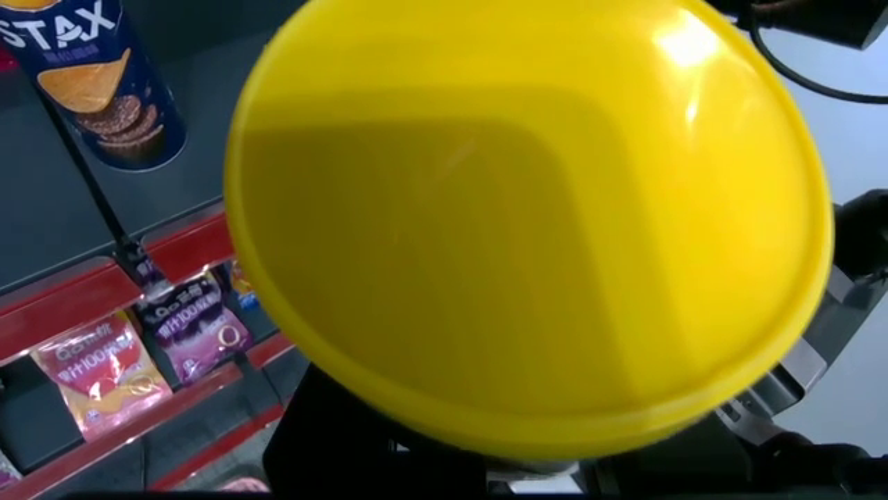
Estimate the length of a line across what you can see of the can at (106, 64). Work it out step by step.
Real size ≈ 6.1 cm
Endpoints: (55, 102), (138, 42)
Apparent size = √((138 − 55)² + (102 − 42)²) = 102 px
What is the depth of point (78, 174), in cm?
32.3
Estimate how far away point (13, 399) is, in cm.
59.7
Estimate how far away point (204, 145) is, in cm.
34.7
